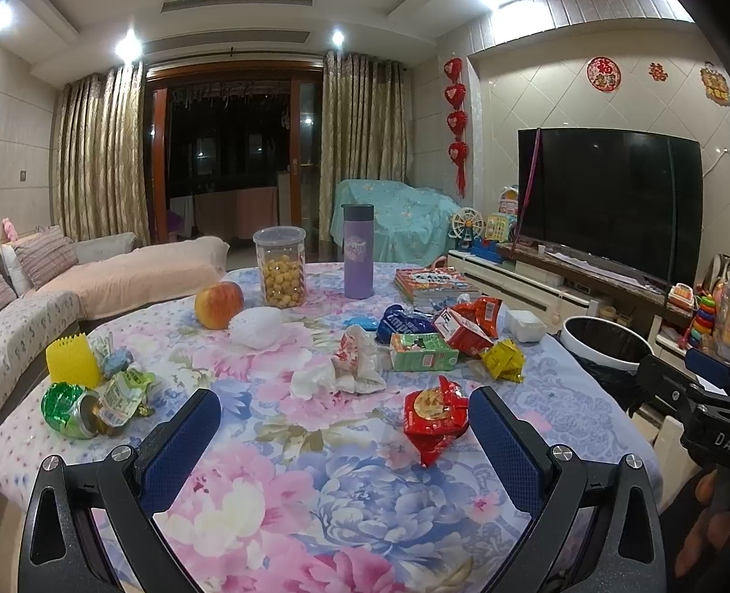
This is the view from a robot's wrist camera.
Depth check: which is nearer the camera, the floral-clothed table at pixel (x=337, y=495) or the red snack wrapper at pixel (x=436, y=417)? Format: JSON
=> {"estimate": "floral-clothed table"}
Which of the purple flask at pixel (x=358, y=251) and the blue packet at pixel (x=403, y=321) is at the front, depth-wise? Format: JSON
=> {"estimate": "blue packet"}
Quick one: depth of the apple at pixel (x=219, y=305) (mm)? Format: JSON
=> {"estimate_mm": 456}
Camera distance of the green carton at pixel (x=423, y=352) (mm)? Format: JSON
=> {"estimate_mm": 371}
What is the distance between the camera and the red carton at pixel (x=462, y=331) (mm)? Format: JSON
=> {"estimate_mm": 360}
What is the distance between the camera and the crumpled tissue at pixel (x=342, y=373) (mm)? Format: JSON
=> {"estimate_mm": 324}
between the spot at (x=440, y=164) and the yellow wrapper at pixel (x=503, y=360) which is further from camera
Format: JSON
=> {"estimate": "spot at (x=440, y=164)"}
